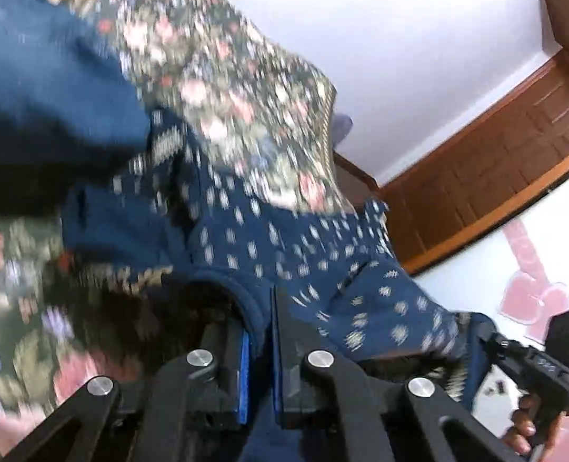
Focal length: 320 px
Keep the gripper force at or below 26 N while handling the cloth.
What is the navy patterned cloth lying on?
It is lying on a floral-print fabric surface.

If I'm looking through this camera, how far away is the wooden door located at (523, 149)? Use a full sentence.
Measured from the camera, the wooden door located at (523, 149) is 1669 millimetres away.

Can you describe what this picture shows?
A dark gripper is at a crumpled navy patterned cloth that lies on a floral-print fabric surface, with a white wall and a brown wooden panel behind.

Depth reading at the spot at (147, 185)? Use a full sentence.
The estimated depth of the spot at (147, 185) from the camera is 253 millimetres.

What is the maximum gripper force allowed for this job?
26 N

If I drew a straight line from the wooden door located at (523, 149) to the point located at (220, 84), how long would it be? Use a full sentence.
The segment joining the wooden door located at (523, 149) and the point located at (220, 84) has a length of 2121 millimetres.

what is distance of the point located at (220, 84) to the camera
Use a full sentence.
The point located at (220, 84) appears at a camera distance of 433 millimetres.

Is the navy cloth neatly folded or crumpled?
It is crumpled.

